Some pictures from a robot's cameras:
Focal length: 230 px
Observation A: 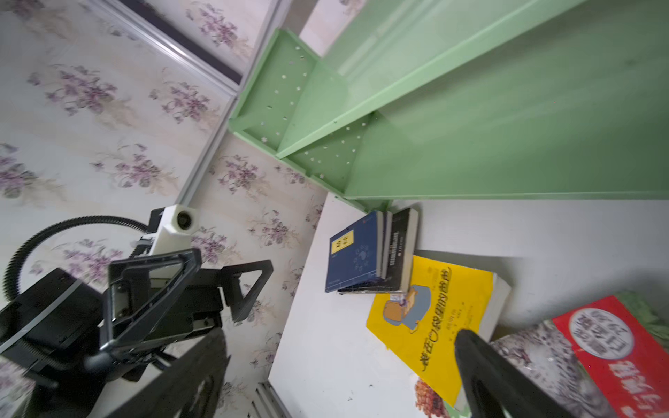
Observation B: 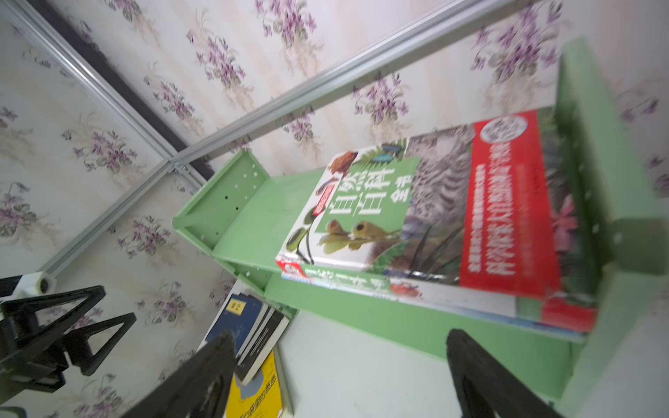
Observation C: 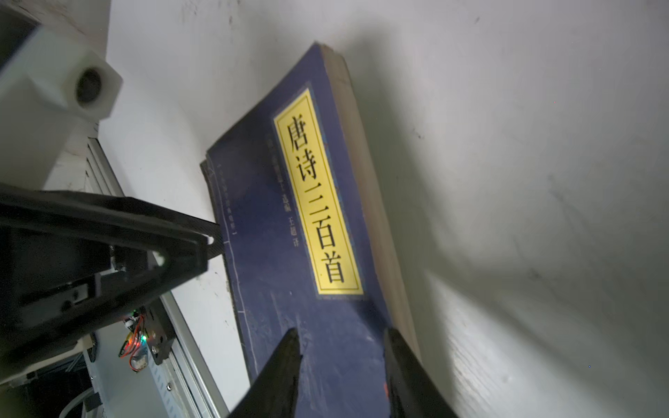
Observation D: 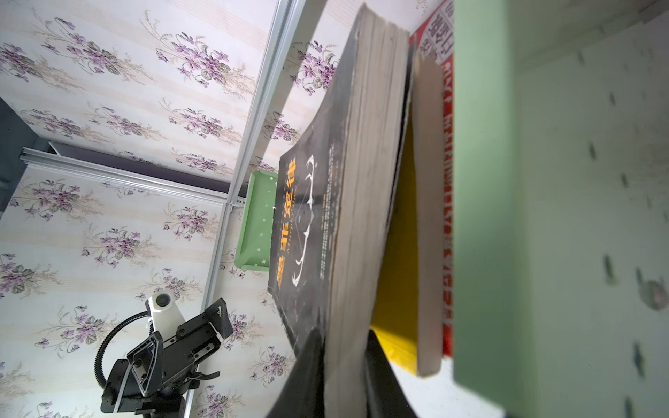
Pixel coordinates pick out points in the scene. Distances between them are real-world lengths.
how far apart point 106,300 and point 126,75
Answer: Best guess: 62 cm.
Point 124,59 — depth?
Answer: I'd estimate 47 cm.
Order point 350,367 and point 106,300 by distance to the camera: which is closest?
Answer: Point 350,367, it seems.
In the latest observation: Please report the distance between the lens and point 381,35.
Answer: 8 cm.
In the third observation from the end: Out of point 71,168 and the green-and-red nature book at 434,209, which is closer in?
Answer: The green-and-red nature book at 434,209 is nearer.
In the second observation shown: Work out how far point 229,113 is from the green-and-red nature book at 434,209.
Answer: Around 63 cm.
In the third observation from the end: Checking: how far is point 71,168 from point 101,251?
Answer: Just about 20 cm.
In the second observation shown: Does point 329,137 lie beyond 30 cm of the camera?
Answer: yep
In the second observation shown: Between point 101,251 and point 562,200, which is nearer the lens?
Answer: That's point 562,200.
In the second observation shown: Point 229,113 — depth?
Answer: Somewhere near 64 cm.
